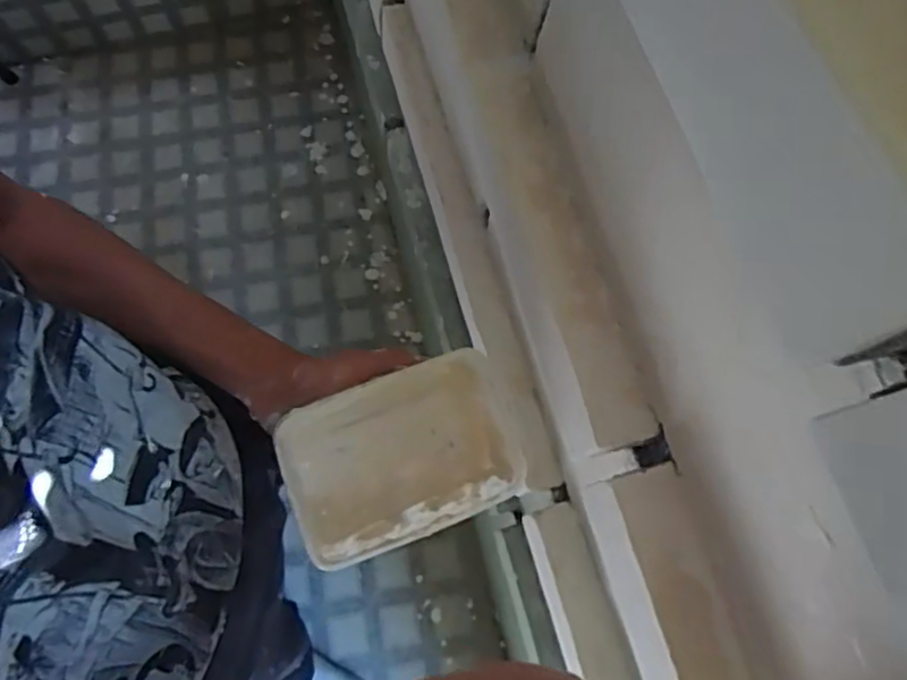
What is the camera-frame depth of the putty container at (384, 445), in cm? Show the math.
Opposite edges: (288, 502), (510, 419)
Actual size across the line of sight ≈ 18.1 cm
Apparent size = √((510 - 288)² + (502 - 419)²) = 237 px
Focal length ≈ 710 px
Depth = focal length · actual size / apparent size = 710 · 18.1 / 237 = 54.2 cm
